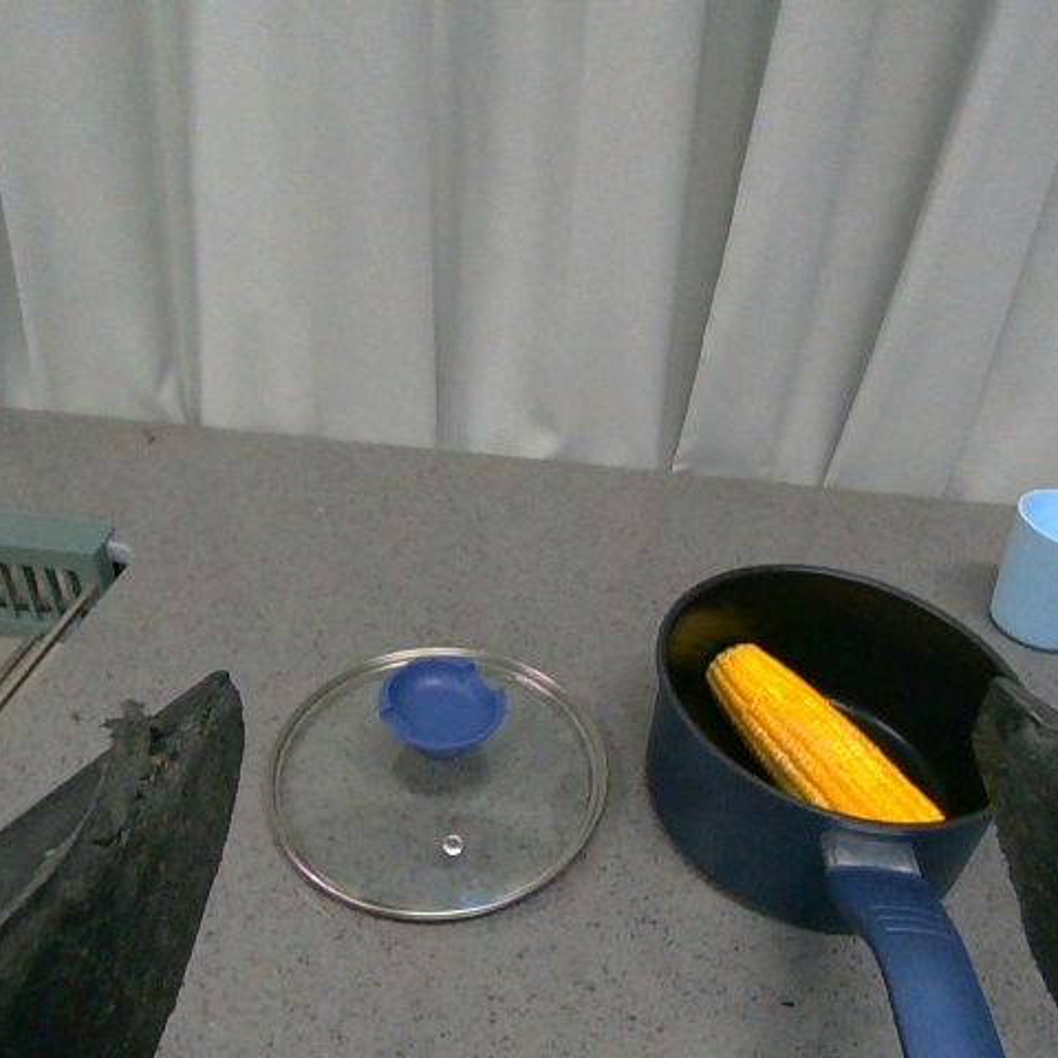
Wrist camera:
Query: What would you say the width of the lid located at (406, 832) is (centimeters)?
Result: 16.5
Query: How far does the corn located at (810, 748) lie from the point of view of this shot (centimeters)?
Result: 39.3
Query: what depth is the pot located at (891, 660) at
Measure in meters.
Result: 0.463
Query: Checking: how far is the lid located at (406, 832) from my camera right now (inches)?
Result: 16.3
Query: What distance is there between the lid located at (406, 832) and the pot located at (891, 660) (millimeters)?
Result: 265
